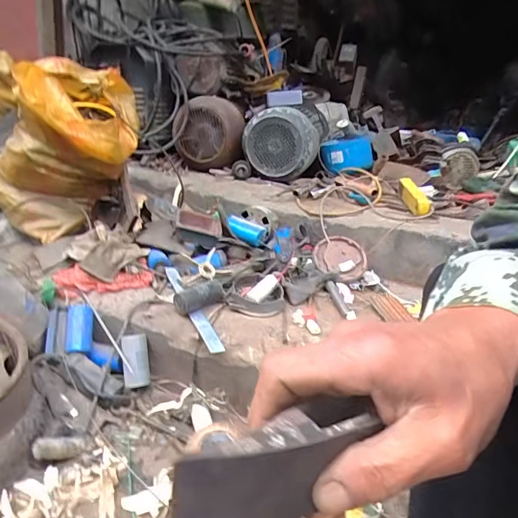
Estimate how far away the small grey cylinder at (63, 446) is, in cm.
71.1
